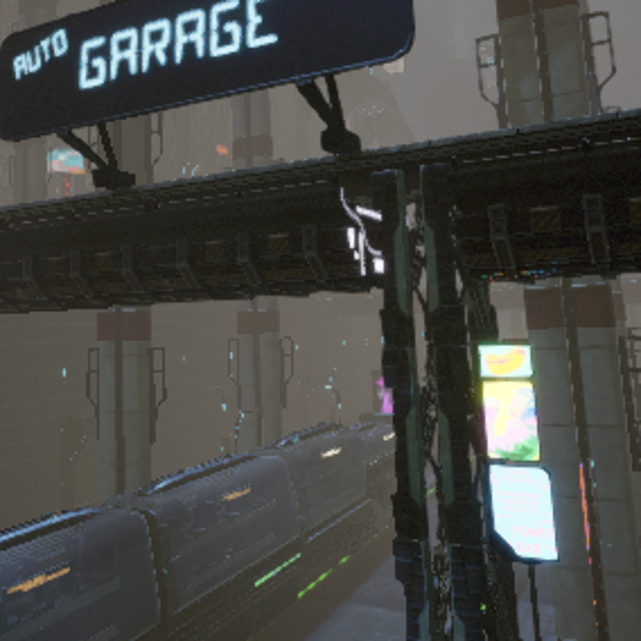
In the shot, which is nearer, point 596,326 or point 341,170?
point 341,170

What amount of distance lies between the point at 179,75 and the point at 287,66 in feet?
6.25

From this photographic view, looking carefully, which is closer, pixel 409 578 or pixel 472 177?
pixel 472 177

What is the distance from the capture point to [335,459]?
3281cm

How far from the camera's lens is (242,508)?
88.3 feet

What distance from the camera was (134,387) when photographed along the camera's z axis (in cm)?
2657

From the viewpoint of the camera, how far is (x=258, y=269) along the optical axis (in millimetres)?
13178

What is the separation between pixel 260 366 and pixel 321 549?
10.2m

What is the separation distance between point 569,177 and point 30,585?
13469 mm

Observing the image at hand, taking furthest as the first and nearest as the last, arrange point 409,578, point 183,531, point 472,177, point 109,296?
point 183,531 → point 109,296 → point 409,578 → point 472,177

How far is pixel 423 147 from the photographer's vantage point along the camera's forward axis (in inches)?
419

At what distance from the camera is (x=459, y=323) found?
39.0ft

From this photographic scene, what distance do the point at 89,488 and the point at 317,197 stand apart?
35391 millimetres

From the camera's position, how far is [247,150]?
119ft

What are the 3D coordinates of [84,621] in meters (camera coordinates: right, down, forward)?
(-6.45, 7.93, 20.52)

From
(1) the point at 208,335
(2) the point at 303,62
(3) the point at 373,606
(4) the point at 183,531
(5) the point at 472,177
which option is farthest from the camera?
(1) the point at 208,335

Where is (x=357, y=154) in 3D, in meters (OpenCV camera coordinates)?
(0.56, -2.63, 11.06)

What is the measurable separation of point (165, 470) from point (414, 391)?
40.2 metres

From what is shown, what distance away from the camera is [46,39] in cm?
1186

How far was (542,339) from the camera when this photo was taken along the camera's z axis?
67.6ft

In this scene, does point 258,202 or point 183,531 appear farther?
point 183,531

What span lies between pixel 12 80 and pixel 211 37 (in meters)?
4.28

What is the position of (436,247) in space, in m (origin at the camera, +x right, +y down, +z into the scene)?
(1.87, -1.28, 12.01)
